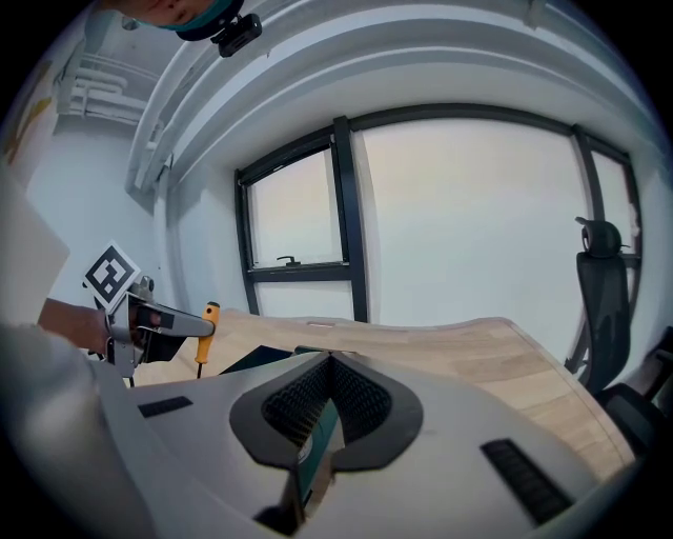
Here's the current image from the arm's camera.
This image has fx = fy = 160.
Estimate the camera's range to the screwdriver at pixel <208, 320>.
Around 19.4 cm.
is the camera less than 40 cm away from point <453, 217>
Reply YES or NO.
NO.
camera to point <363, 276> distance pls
Around 77.9 cm.
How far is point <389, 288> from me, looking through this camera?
Around 82.7 cm.
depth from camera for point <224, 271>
Around 97.0 cm.
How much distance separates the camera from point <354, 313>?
Around 82.6 cm.
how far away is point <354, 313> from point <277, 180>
Around 98.5 cm.
